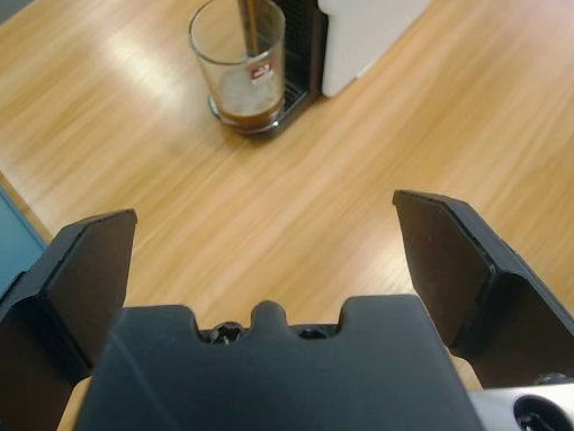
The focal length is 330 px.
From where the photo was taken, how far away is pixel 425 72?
366 mm

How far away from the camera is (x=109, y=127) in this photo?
352 mm

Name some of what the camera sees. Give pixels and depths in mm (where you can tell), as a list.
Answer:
- coffee [242, 113]: 293 mm
- clear glass [239, 60]

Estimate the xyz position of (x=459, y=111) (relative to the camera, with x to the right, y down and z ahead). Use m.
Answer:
(0.169, -0.101, 0.345)

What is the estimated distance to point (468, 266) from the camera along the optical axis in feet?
0.275

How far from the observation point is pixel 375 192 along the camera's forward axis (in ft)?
1.029

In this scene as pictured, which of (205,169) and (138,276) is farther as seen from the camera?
(205,169)

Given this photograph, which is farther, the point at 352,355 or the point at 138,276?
the point at 138,276

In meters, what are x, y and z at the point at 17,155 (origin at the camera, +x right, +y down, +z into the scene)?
(-0.288, -0.064, 0.342)

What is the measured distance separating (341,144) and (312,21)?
0.362 ft

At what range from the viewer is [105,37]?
402 mm

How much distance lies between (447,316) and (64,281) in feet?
0.319

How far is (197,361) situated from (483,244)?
0.231 ft

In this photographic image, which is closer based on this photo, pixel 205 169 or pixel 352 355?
pixel 352 355

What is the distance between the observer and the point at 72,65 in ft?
1.269

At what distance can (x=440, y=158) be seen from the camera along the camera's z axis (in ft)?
1.069

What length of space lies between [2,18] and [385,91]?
2056mm

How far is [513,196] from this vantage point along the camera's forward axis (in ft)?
1.015
